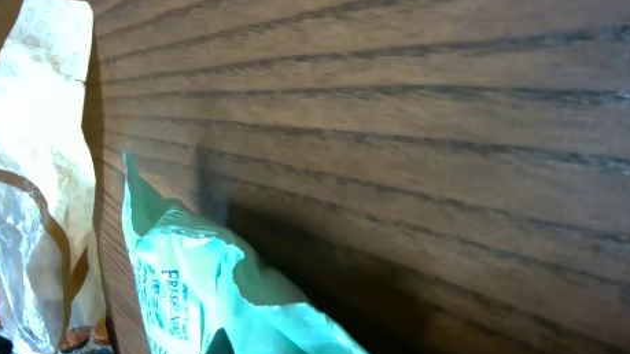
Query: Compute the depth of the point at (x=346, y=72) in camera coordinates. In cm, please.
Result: 7.9 centimeters
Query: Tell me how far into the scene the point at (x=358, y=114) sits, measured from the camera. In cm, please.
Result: 7.9 centimeters
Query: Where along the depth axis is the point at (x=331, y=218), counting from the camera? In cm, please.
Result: 9.0 centimeters
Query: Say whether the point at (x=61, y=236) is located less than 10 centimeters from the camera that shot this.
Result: No
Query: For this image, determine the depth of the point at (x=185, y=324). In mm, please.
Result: 95 millimeters
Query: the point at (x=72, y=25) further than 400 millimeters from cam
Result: No
